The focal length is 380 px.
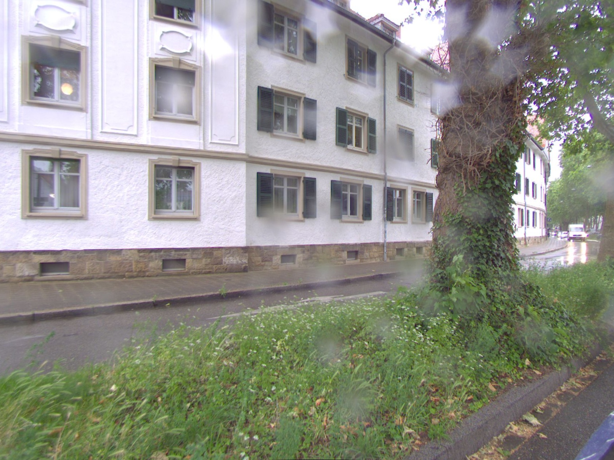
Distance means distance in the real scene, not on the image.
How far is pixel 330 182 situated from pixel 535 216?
31.6 metres

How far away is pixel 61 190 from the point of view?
11347 mm

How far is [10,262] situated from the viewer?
10.4 meters

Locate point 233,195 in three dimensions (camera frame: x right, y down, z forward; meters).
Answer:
(-2.43, -1.12, 12.72)

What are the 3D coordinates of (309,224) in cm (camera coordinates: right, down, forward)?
(12, -22, 1471)

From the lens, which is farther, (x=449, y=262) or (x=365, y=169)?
(x=365, y=169)

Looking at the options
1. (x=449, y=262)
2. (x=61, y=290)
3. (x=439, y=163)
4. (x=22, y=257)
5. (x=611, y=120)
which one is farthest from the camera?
(x=611, y=120)

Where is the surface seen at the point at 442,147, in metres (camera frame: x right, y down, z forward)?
(1.82, -1.06, 5.04)

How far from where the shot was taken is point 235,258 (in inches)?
499

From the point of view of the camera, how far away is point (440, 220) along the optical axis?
4.97m

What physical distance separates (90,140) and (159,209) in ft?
8.59

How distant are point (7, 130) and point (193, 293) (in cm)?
676

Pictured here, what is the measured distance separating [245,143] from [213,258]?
3.88 meters

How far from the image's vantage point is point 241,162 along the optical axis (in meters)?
12.8

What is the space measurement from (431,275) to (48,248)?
416 inches

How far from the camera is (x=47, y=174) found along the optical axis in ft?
36.9

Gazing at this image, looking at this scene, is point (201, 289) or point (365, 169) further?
point (365, 169)

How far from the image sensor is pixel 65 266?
10977 mm

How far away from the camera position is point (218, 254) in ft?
40.8

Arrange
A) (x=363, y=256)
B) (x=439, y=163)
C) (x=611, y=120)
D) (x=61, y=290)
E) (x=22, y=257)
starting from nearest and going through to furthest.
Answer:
1. (x=439, y=163)
2. (x=61, y=290)
3. (x=22, y=257)
4. (x=611, y=120)
5. (x=363, y=256)

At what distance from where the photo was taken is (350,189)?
670 inches

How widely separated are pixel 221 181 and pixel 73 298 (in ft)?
18.5

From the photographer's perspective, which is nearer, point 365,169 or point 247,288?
point 247,288
